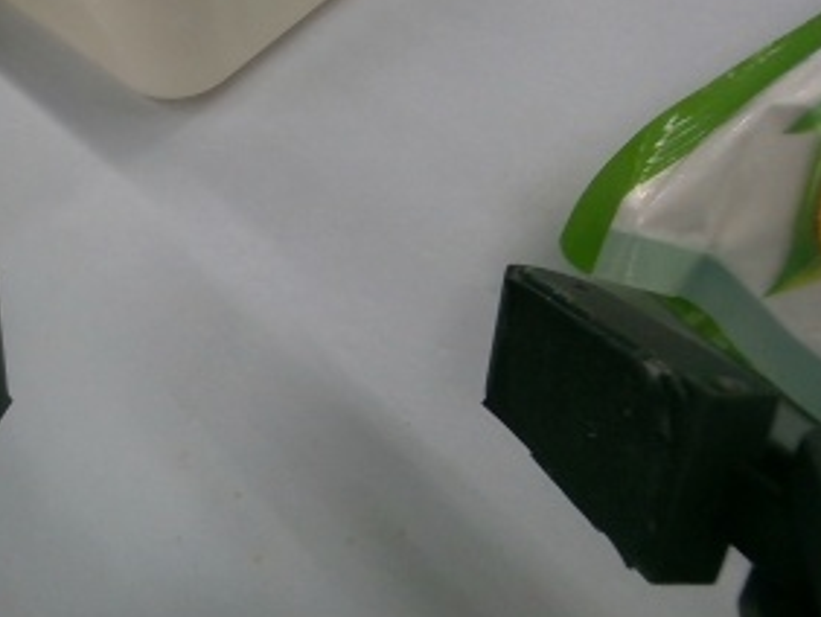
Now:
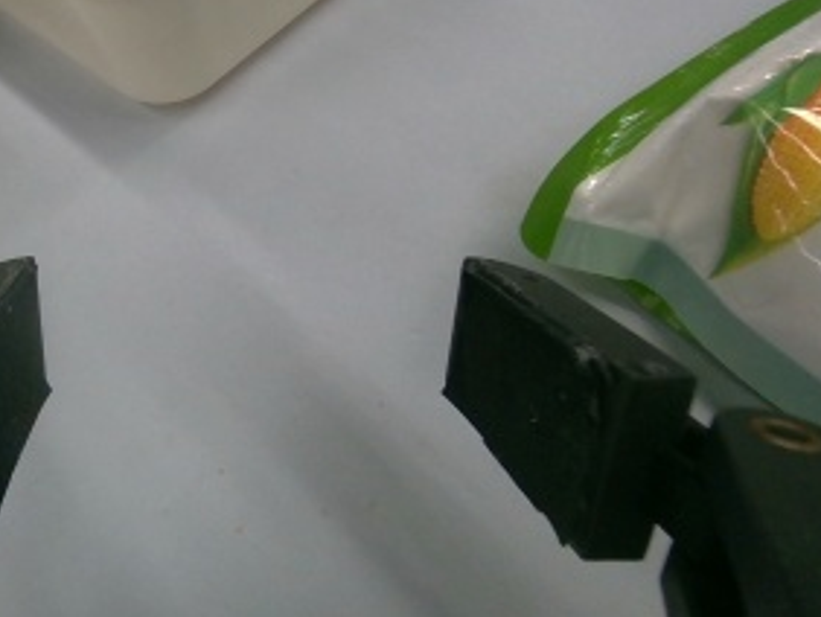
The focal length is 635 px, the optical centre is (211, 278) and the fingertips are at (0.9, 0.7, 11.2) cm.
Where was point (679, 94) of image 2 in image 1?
[731, 100]
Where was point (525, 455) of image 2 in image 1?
[582, 473]
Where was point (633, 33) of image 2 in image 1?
[663, 35]
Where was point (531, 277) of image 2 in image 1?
[581, 287]
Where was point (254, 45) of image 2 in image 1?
[269, 39]
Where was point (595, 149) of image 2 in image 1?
[640, 157]
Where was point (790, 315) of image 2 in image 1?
out of view
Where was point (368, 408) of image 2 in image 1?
[394, 426]
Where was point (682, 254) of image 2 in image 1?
[734, 271]
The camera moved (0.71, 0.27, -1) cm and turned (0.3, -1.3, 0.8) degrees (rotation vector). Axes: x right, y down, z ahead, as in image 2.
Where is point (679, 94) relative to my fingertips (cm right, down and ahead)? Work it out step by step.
Match in image 1: (731, 100)
Lens distortion: small
With the camera's turn undone = (731, 100) rotated by (-0.3, 1.3, -0.8) degrees = (752, 93)
Parallax in x = 752 − 679 = 73 px
Pixels from centre = 752 − 211 = 541 px
Depth = (focal length × move right − pixels from centre × move ahead) / parallax = (635 × 0.71 − 541 × (-1)) / 73 = (450.85 − (-541)) / 73 = 991.85 / 73 = 13.6 cm
Right of the camera = (x − centre x) × depth / focal length = (679 − 211) × 13.6 / 635 = 10.0 cm
Down from the camera = (y − centre y) × depth / focal length = (94 − 278) × 13.6 / 635 = -3.9 cm
From the fingertips = (right, down, depth) − fingertips = (10.0, -3.9, 13.6) − (0.9, 0.7, 11.2) = (9.1, -4.6, 2.4) cm
Between the fingers? no
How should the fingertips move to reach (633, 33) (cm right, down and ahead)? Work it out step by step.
Match in image 1: (663, 35)
Lens distortion: small
With the camera's turn undone = (663, 35) rotated by (-0.3, 1.3, -0.8) degrees = (681, 28)
Parallax in x = 681 − 633 = 48 px
Pixels from centre = 681 − 211 = 470 px
Depth = (focal length × move right − pixels from centre × move ahead) / parallax = (635 × 0.71 − 470 × (-1)) / 48 = (450.85 − (-470)) / 48 = 920.85 / 48 = 19.2 cm
Right of the camera ≈ 12.9 cm
Down from the camera ≈ -7.5 cm
From the fingertips = (right, down, depth) − fingertips = (12.9, -7.5, 19.2) − (0.9, 0.7, 11.2) = (12.0, -8.2, 8.0) cm
Between the fingers? no
